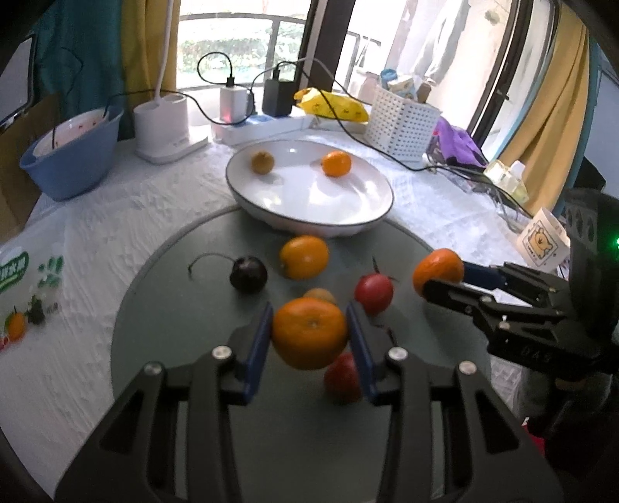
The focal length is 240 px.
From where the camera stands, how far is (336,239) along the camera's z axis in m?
0.219

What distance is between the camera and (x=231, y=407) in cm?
11.2

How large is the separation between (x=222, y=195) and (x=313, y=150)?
0.137 m

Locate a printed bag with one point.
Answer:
(19, 293)

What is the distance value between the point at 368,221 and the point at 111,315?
0.719 ft

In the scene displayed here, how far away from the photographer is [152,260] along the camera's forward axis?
0.165 metres

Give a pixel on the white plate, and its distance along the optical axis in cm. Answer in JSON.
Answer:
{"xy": [351, 203], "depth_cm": 25.2}

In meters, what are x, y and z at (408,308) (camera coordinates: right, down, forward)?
(0.085, 0.049, 0.182)

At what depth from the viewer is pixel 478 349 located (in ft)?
0.532

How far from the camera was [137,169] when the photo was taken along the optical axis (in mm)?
242

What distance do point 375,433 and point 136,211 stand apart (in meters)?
0.282

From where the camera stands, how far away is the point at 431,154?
0.437 meters

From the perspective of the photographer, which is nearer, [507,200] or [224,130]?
[224,130]

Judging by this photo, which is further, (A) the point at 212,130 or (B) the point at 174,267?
(A) the point at 212,130

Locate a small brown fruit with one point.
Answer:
(318, 295)

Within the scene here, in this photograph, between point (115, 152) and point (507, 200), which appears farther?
point (507, 200)

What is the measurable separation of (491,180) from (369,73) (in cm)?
184.5

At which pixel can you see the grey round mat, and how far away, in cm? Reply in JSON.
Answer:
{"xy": [174, 309], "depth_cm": 14.4}

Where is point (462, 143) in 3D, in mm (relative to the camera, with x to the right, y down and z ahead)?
(369, -254, 433)

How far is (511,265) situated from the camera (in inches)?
6.26

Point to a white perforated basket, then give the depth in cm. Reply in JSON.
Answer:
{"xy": [402, 120], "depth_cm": 31.7}

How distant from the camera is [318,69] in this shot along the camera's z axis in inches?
15.27

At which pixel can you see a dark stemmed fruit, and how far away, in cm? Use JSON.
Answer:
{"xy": [248, 274], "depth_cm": 15.2}
